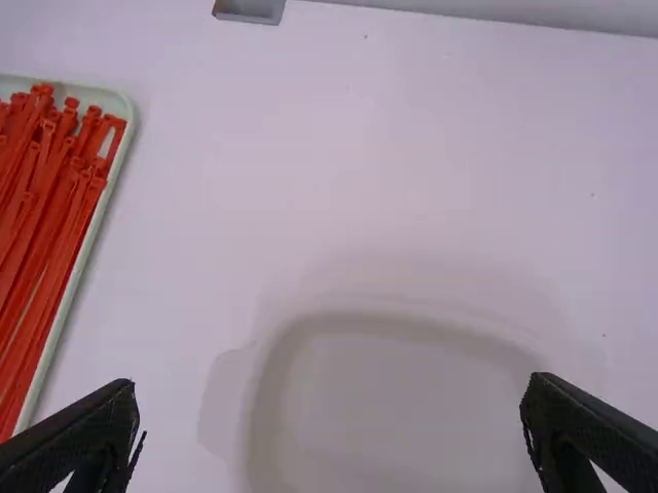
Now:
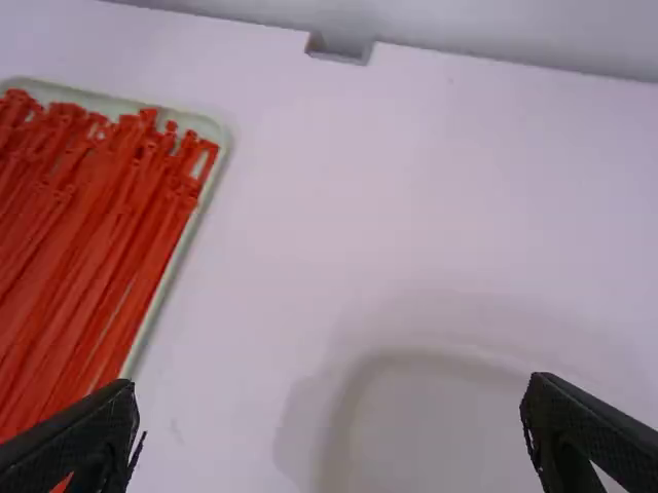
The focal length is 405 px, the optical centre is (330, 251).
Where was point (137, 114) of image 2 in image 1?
[30, 92]
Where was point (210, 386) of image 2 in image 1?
[135, 371]
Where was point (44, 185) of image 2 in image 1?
out of view
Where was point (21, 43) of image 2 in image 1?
out of view
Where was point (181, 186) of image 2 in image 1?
[87, 167]
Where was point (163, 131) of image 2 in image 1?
[63, 109]
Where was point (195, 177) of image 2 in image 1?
[103, 156]
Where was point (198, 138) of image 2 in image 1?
[103, 114]
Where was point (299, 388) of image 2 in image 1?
[227, 363]
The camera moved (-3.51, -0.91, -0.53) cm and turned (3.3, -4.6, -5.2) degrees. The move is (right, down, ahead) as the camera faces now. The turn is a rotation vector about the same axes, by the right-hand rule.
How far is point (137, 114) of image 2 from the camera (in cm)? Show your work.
In image 1: (30, 92)
Lens distortion: small
Without the rotation = (30, 92) rotated by (-3.3, 4.6, 5.2) degrees = (96, 103)
Shift in x = 96 − 137 = -41 px
Pixels from centre = 96 − 330 = -234 px
Depth = (focal length × move right − pixels from centre × move ahead) ÷ shift = (405 × (-3.51) − (-234) × (-0.53)) ÷ (-41) = (-1421.55 − 124.02) ÷ (-41) = -1545.57 ÷ (-41) = 37.7 cm
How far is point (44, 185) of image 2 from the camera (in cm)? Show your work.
In image 1: out of view, so can't triangulate
Estimated depth ≈ 35.5 cm
